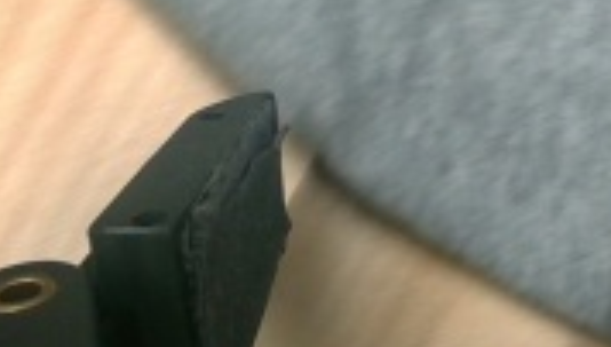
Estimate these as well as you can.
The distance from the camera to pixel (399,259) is 10.6cm.
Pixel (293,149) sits 10.0cm from the camera.
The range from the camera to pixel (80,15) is 12.5cm.
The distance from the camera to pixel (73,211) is 11.3cm.
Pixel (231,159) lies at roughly 8.2cm from the camera.
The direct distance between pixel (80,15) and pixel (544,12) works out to 7.2cm.
